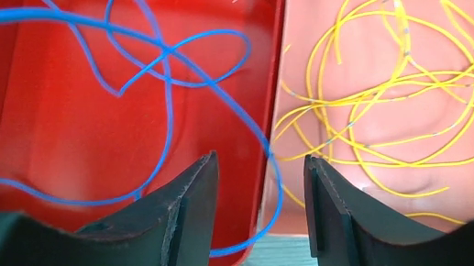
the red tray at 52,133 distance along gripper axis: 0.071 m
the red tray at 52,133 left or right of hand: left
